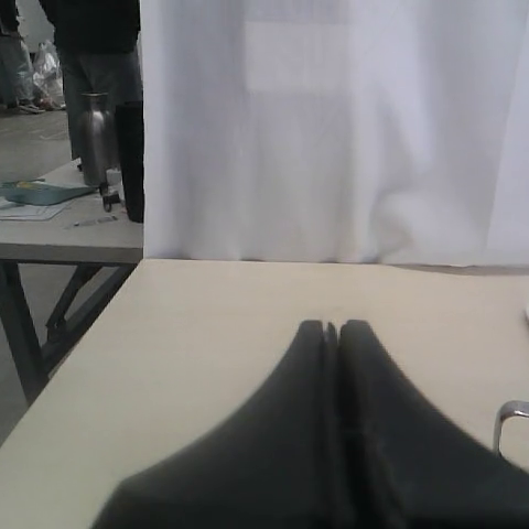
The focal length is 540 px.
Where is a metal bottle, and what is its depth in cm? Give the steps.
Pixel: (99, 151)
Opposite edges: (92, 94), (102, 183)
Size in the image = sqrt((102 - 92)^2 + (183 - 94)^2) = 90 px
True size: about 16.8 cm
Depth = focal length * true size / size in the image = 540 * 16.8 / 90 = 100.8 cm
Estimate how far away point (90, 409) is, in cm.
44.4
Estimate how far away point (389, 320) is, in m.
0.582
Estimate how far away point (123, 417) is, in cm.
43.7
